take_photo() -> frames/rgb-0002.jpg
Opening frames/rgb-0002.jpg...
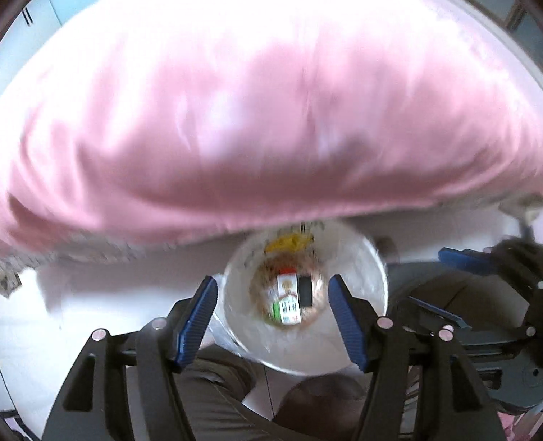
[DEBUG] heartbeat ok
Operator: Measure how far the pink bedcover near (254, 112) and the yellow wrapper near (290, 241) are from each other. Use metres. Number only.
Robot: 0.338
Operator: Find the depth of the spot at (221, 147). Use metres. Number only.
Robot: 0.124
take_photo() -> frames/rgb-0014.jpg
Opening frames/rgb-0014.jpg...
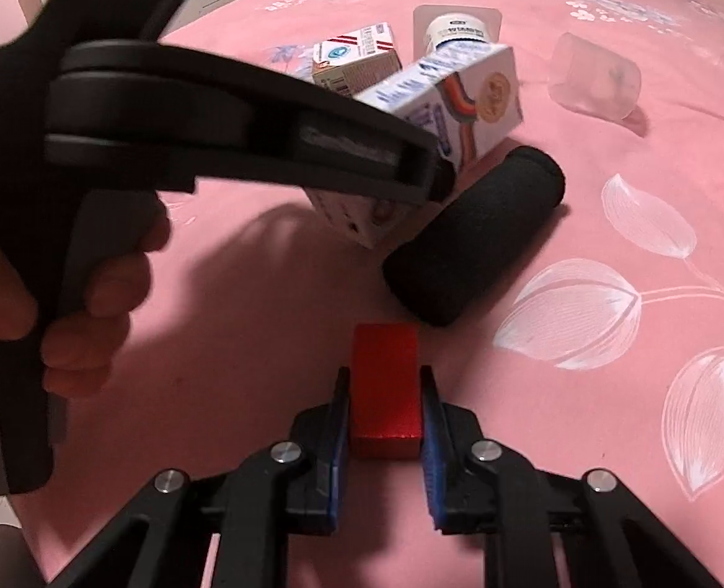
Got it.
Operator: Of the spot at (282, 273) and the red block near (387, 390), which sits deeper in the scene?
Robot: spot at (282, 273)
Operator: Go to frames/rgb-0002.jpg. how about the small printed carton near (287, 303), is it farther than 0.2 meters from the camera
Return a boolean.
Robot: true
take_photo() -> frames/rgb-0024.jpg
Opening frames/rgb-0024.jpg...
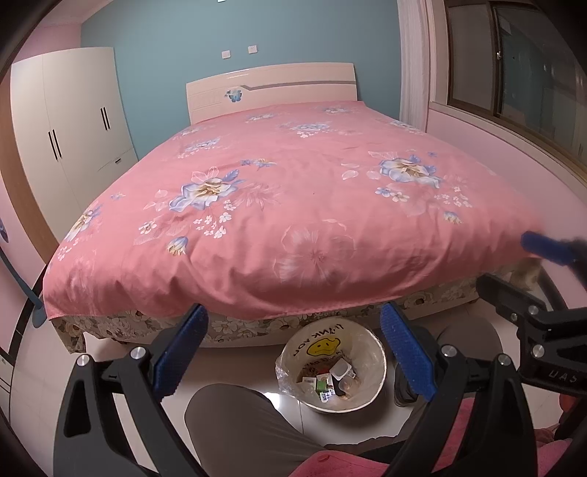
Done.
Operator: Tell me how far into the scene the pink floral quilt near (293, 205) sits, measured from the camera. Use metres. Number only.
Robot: 0.479
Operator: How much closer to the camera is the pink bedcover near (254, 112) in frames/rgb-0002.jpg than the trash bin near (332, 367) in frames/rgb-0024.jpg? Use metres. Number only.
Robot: 0.550
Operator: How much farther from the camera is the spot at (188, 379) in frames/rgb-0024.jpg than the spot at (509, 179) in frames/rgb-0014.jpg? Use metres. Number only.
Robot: 0.538
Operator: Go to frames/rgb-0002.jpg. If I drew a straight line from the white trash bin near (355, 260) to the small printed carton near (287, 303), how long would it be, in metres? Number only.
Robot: 0.237
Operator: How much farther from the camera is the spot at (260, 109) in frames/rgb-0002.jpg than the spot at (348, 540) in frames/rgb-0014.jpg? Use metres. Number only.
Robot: 0.023
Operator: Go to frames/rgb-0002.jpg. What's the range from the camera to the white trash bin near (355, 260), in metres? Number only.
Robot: 0.355
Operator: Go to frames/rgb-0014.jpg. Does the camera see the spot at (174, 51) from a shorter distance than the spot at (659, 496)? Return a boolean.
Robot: true
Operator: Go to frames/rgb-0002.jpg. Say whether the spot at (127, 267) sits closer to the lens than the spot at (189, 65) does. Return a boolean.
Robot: false
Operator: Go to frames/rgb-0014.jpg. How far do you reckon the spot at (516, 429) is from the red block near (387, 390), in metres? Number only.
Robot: 0.041
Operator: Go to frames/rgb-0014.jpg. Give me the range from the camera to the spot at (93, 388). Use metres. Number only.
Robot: 0.090
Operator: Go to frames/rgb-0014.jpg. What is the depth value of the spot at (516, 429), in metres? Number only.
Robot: 0.102
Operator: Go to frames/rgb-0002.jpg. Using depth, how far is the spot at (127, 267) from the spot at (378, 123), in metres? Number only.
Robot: 0.716
